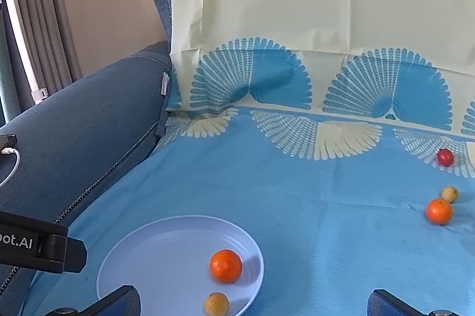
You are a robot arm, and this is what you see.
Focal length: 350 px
If a radar at the camera scanned the scene, which of the yellowish fruit at pixel [217, 305] or the red fruit at pixel [444, 155] would give the shorter echo delay? -> the yellowish fruit
Would it be wrong to say the red fruit at pixel [444, 155] is in the left half of the picture? -> yes
In standard pixel coordinates, does the orange at pixel [225, 267] have a larger x-coordinate than the red fruit at pixel [444, 155]? -> no
In top-left-origin pixel coordinates, would checking whether the y of the yellowish fruit at pixel [217, 305] exceeds the y of the red fruit at pixel [444, 155] return true? -> yes
